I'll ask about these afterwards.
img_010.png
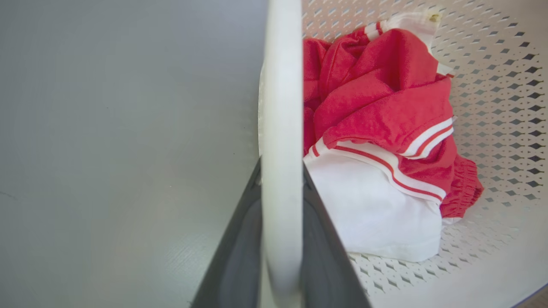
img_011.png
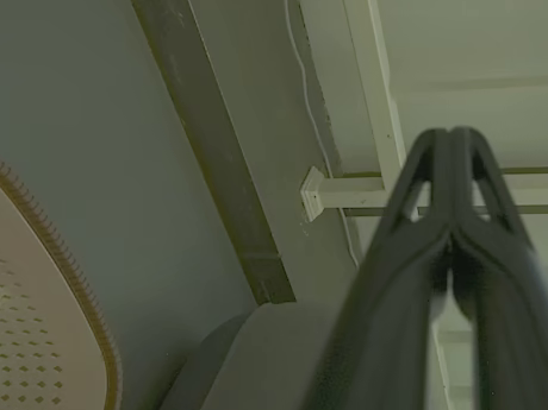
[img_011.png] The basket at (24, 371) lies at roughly 21.9 inches from the camera.
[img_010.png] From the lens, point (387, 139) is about 5.5 inches away.
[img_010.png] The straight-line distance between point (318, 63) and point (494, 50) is 6.7 inches.
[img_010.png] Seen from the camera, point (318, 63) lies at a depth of 7.0 inches.
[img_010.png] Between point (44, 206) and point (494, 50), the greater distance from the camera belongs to point (494, 50).
